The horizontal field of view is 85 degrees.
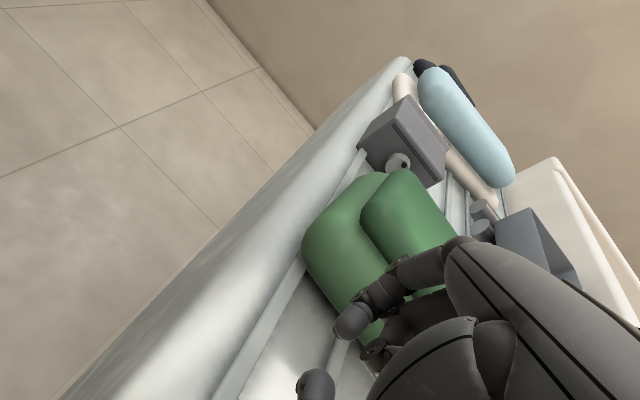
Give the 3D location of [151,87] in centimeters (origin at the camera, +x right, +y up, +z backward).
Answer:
(-62.6, 41.8, -129.7)

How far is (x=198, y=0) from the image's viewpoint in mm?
1790

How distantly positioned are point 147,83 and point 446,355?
57.67 inches

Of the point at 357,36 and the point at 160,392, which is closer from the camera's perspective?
the point at 160,392

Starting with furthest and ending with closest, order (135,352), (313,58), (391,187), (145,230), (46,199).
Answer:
1. (313,58)
2. (145,230)
3. (46,199)
4. (391,187)
5. (135,352)

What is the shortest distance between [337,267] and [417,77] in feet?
2.326

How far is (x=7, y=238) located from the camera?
78.9cm

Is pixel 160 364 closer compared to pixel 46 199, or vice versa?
pixel 160 364

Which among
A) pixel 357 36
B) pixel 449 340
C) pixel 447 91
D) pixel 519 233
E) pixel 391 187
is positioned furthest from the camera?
pixel 357 36

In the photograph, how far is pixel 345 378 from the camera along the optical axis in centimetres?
23.0

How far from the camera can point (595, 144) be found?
62.76 inches

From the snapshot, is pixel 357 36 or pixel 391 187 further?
pixel 357 36

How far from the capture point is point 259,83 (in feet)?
6.014

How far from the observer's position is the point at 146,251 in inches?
39.32

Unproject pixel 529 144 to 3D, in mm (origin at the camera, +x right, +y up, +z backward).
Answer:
(1011, 268, -1684)

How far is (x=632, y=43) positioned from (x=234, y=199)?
1675 mm

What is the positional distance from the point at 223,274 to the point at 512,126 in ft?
5.880

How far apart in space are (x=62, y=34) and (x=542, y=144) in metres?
1.990

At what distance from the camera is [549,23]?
56.21 inches

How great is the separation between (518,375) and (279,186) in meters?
0.323

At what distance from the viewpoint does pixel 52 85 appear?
103.0cm

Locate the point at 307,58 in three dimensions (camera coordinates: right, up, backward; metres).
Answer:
(-0.065, 0.738, -1.819)

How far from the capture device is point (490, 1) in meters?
1.454
